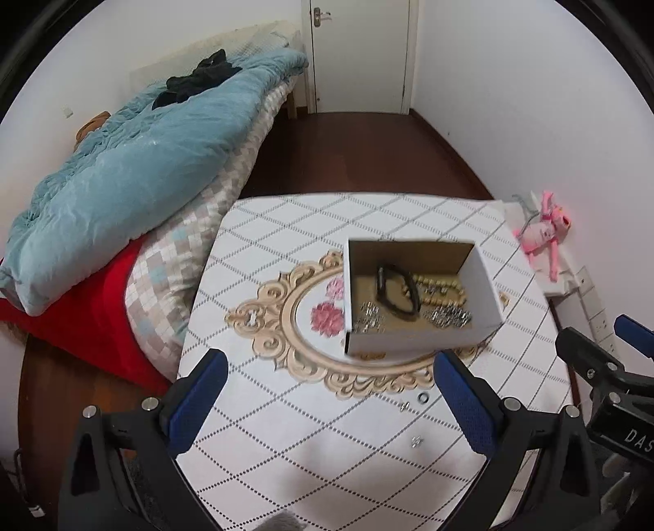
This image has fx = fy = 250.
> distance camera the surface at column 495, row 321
0.234 meters
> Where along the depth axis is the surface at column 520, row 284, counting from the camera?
0.325 meters
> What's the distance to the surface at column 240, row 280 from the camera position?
0.343 meters
